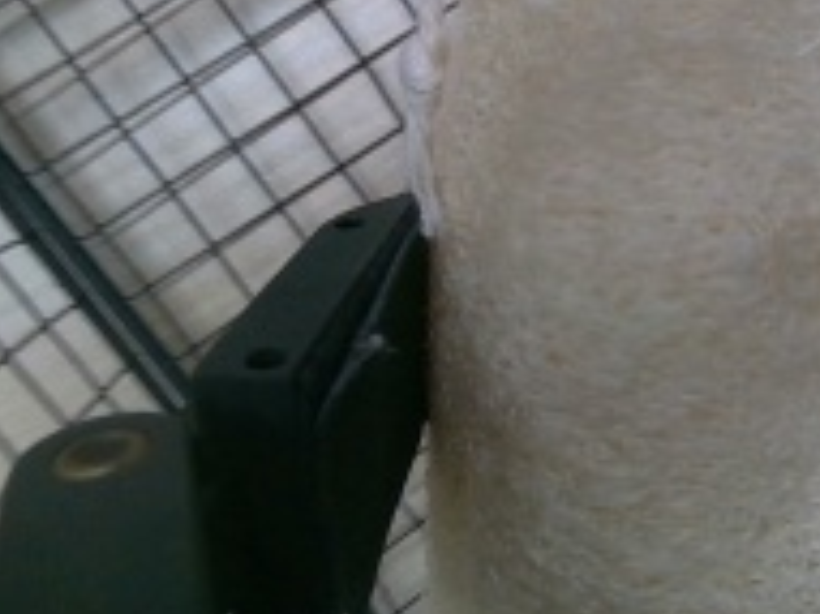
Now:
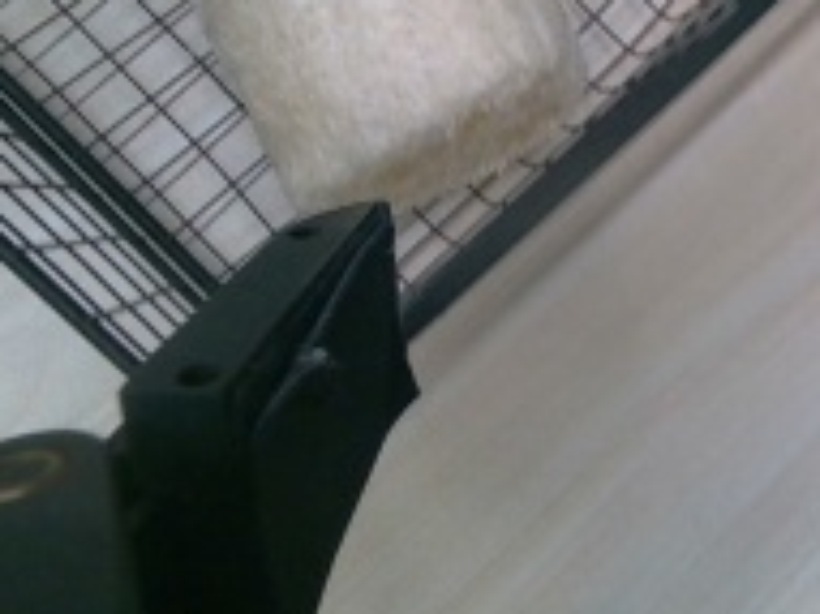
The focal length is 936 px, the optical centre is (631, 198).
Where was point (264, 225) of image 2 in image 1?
hidden
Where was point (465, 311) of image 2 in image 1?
hidden
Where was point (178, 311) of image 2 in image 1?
hidden
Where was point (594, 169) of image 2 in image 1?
hidden
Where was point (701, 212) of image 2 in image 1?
out of view
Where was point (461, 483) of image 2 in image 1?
out of view
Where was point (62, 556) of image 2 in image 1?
on the gripper
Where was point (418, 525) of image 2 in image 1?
out of view
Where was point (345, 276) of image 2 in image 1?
on the gripper
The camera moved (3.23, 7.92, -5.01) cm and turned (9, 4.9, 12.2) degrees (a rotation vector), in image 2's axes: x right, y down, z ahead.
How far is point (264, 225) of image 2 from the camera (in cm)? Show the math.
Match in image 1: hidden, so can't triangulate
Estimated depth ≈ 21.1 cm
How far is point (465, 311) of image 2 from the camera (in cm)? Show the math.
Match in image 1: hidden, so can't triangulate
Estimated depth ≈ 22.4 cm
